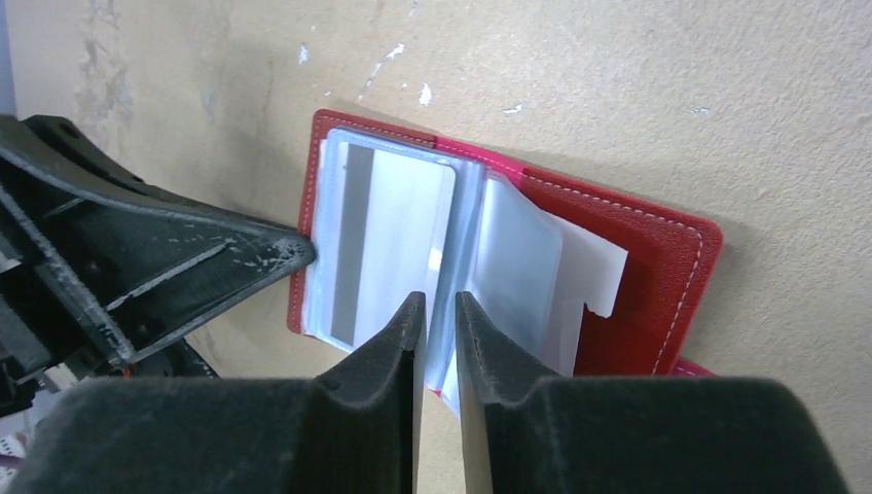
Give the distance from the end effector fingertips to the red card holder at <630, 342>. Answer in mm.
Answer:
It measures 62 millimetres.
